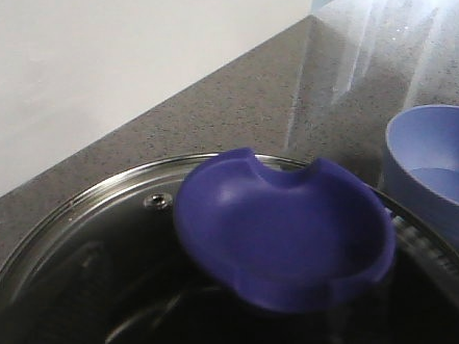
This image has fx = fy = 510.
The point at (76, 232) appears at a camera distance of 19.9 cm.
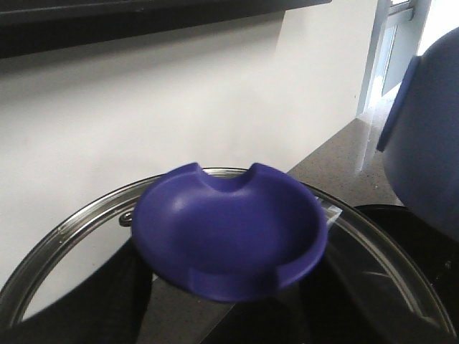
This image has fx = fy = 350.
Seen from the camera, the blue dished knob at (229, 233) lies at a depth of 10.3 cm.
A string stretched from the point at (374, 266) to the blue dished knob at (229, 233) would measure 8.9 cm.
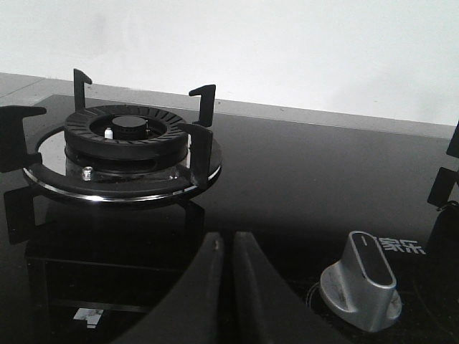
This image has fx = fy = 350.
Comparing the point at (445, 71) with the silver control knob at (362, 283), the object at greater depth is the point at (445, 71).
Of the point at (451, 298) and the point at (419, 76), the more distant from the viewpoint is the point at (419, 76).
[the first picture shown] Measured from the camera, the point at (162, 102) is 53.6 cm away.
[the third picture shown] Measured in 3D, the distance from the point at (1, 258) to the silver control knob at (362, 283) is 19.8 cm.
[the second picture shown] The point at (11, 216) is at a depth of 26.7 cm.
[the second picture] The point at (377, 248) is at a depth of 16.3 cm.
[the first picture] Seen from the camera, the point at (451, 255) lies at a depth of 17.3 cm.
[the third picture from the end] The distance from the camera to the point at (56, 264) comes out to 18.9 cm.
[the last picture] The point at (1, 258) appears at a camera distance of 20.3 cm.
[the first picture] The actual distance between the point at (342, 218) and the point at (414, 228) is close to 4.8 cm.
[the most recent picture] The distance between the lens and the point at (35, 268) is 19.9 cm.
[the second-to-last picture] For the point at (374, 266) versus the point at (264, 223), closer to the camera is the point at (264, 223).
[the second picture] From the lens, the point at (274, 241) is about 10.0 cm away.
